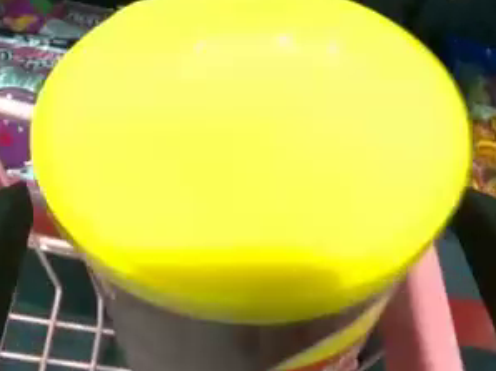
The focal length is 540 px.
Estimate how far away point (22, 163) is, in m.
0.41
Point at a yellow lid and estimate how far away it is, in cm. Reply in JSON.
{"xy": [252, 128], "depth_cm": 8.9}
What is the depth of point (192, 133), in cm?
8.9
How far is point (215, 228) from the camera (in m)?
0.08
